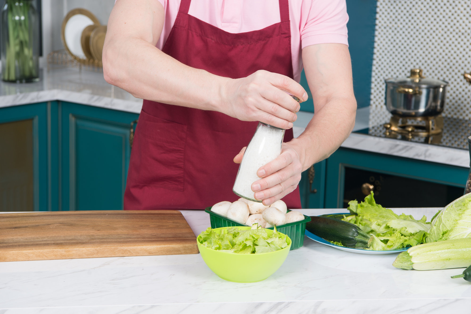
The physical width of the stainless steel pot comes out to 0.6 feet.
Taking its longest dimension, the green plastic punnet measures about 0.6 feet.
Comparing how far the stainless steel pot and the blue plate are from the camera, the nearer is the blue plate.
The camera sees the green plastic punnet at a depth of 4.6 feet.
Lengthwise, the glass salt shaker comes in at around 0.6 feet.
